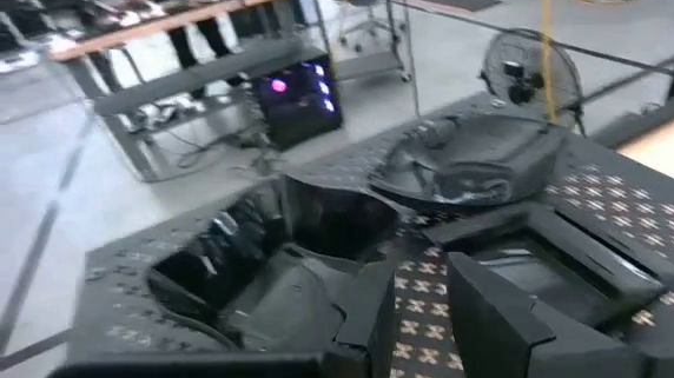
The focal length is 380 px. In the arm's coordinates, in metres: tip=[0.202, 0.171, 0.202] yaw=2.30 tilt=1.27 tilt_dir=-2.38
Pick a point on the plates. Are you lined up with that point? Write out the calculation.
Plates: pixel (473, 171)
Going straight down, the gripper lands at: (425, 373)
Offset right in the picture ≈ 0.034 m
Offset up in the picture ≈ 0.089 m
Picture right, in the arm's axes = (cos(yaw), sin(yaw)) = (cos(2.30), sin(2.30)) = (-0.666, 0.746)
Picture up, in the arm's axes = (-sin(yaw), cos(yaw)) = (-0.746, -0.666)
Move = offset right × picture right + offset up × picture up = 0.034 × (-0.666, 0.746) + 0.089 × (-0.746, -0.666) = (-0.089, -0.034) m
New position = tip + move = (0.202, 0.171) + (-0.089, -0.034) = (0.113, 0.137) m
Distance to move = √((-0.089)² + (-0.034)²) = 0.095 m
Lined up (within 0.02 m)? 0.095 ≥ 0.02, so no
